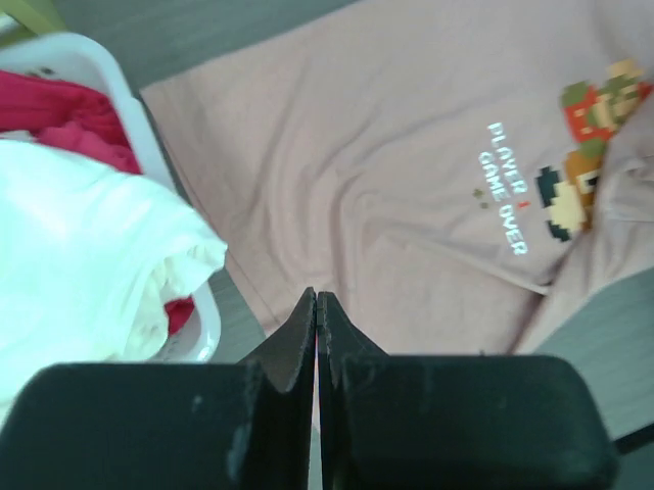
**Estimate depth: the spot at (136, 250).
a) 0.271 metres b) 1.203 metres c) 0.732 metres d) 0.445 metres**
a)

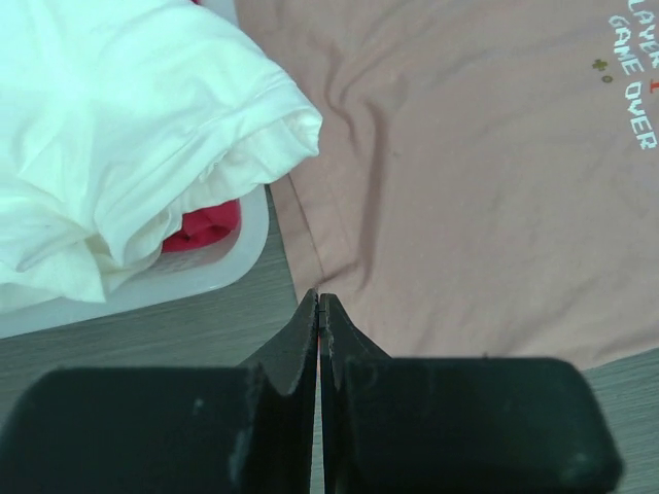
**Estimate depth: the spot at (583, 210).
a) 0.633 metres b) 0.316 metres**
b)

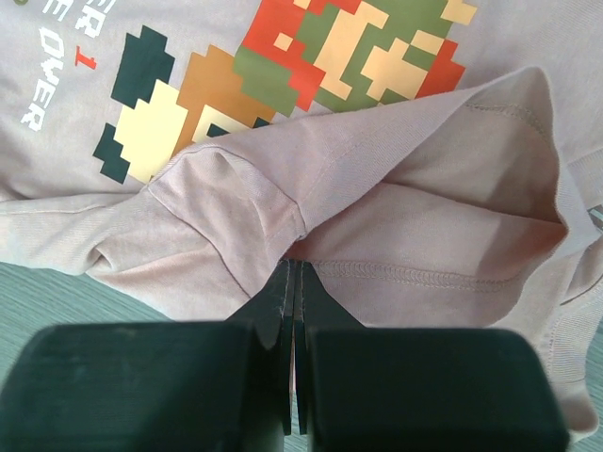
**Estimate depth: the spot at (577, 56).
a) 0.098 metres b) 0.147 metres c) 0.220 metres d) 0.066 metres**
b)

